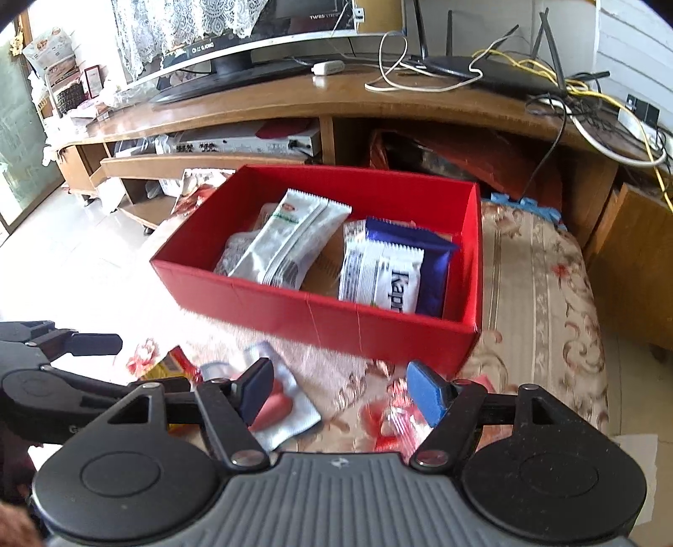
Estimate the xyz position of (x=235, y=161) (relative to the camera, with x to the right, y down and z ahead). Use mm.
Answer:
(-159, -198, 430)

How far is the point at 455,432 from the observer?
65mm

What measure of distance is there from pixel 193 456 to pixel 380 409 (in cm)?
18.8

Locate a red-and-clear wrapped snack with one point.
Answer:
[390,420]

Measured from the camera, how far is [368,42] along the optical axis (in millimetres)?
578

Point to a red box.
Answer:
(319, 316)

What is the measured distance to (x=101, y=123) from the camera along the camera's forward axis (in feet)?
2.253

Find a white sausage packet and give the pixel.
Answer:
[282,408]

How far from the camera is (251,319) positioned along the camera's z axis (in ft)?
0.856

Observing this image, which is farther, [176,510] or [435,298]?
[435,298]

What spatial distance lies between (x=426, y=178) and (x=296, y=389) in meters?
0.238

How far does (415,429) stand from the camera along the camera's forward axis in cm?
19.5

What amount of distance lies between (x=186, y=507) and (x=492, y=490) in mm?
53

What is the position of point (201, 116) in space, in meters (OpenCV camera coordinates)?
(-0.205, -0.260, 0.380)

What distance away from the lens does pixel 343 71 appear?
477 millimetres

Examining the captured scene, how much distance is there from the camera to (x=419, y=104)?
30.4 centimetres

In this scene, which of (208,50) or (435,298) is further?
(208,50)

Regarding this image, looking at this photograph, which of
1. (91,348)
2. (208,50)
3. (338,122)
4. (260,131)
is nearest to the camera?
(91,348)

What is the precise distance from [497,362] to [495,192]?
27.8 cm

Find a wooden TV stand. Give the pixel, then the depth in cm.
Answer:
(336,100), 33.0 cm

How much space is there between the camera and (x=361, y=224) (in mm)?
292
